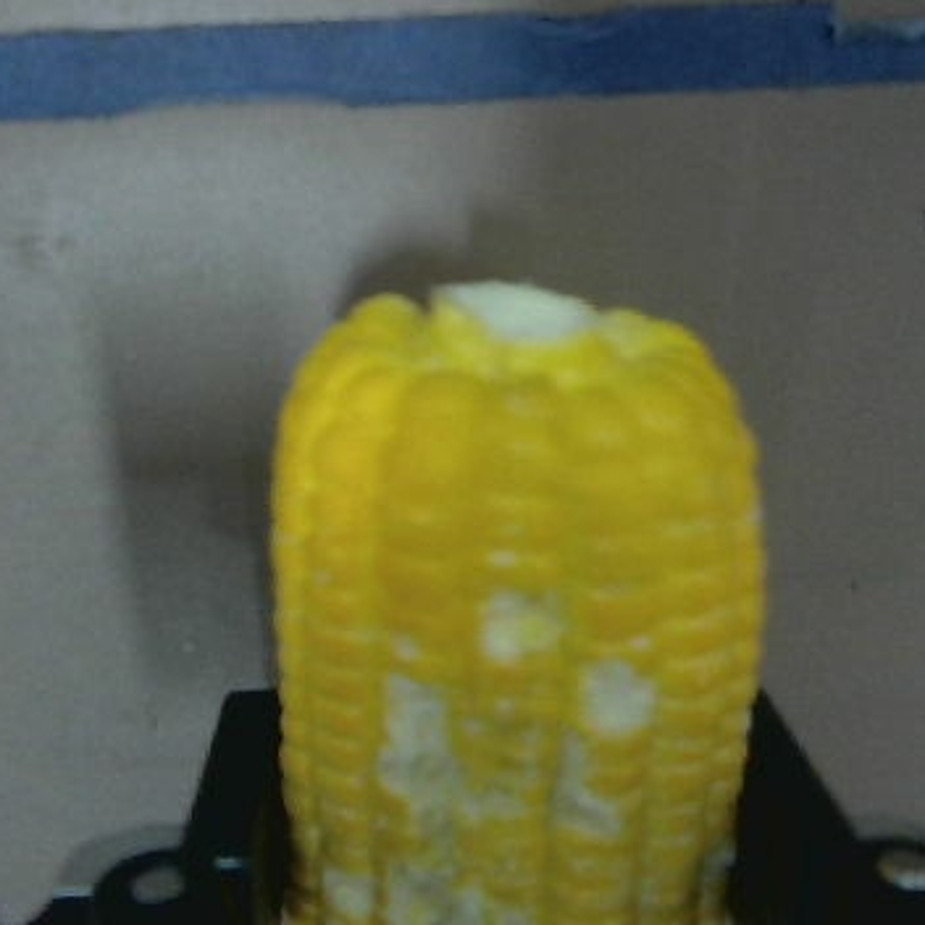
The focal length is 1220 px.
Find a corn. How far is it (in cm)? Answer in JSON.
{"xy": [521, 537], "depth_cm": 11.0}
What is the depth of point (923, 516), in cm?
16.3
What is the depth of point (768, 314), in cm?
15.5
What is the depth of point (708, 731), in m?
0.12
